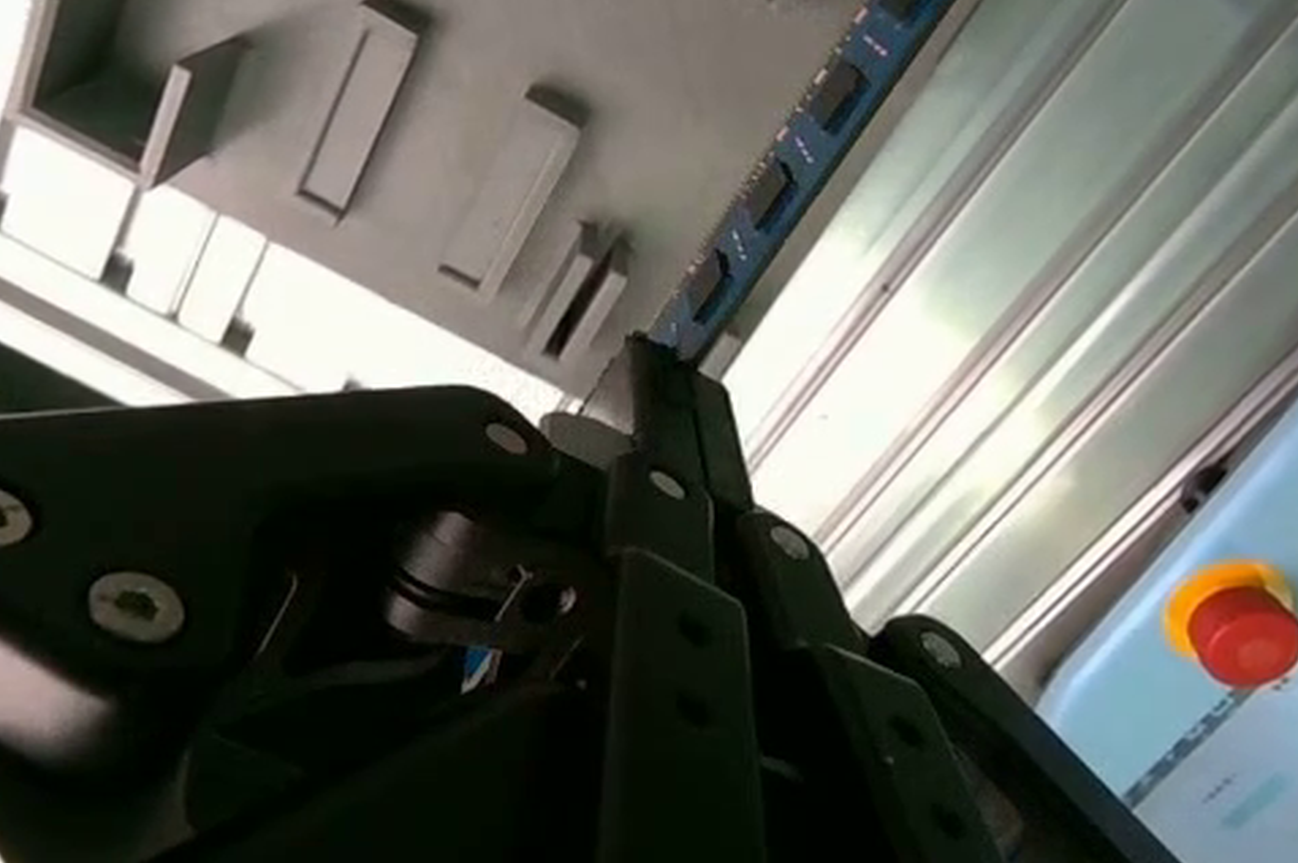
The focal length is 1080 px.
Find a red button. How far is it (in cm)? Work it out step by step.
Position in the image: (1250, 636)
Edges: (1208, 600), (1283, 675)
Size in pixels = √((1283 - 1208)² + (675 - 600)²) = 106 px
Real size ≈ 3.0 cm
Depth = focal length × real size / size in pixels = 1080 × 3.0 / 106 = 30.6 cm
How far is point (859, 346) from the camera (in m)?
0.32
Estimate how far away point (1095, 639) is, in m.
0.34
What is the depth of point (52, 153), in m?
0.31
